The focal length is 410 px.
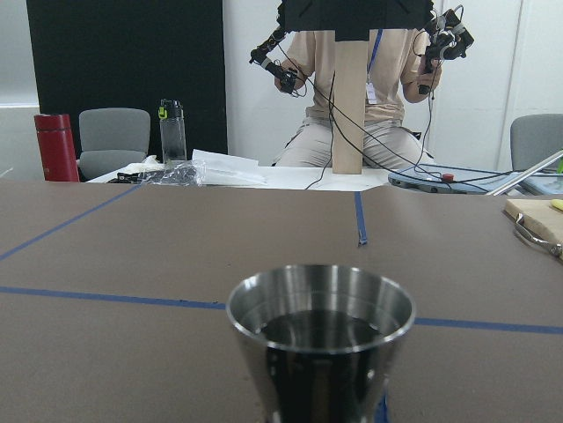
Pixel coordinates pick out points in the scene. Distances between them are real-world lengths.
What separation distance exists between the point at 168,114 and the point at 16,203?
1.904ft

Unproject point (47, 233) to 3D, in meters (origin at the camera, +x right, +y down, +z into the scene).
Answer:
(-0.303, 0.026, 0.529)

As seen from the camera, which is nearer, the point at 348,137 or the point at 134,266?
the point at 134,266

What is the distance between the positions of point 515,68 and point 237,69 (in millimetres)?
1620

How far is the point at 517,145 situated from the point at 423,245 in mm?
1723

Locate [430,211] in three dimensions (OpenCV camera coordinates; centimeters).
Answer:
(21.8, -0.3, 60.1)

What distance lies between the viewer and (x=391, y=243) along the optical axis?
0.490 meters

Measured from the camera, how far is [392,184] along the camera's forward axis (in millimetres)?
1181

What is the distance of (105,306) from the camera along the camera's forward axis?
35.9 cm

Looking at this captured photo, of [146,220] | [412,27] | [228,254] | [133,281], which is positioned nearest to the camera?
[133,281]

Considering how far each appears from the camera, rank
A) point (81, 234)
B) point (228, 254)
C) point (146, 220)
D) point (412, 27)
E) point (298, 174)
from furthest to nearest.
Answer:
point (298, 174)
point (412, 27)
point (146, 220)
point (81, 234)
point (228, 254)

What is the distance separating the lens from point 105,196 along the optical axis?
69.0 centimetres

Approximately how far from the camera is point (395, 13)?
1.153 m

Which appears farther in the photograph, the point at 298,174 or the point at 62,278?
the point at 298,174

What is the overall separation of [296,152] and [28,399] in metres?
1.405

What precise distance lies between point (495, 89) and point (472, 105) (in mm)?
148

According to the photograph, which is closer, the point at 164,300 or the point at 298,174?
the point at 164,300

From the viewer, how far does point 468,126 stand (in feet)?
8.117

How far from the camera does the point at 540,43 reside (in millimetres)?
2288

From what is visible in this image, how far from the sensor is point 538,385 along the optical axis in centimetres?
26.2

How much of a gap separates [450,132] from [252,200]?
217.5 cm

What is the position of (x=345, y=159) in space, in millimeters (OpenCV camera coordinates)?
(200, -171, 1296)

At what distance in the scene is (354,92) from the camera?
1241 mm
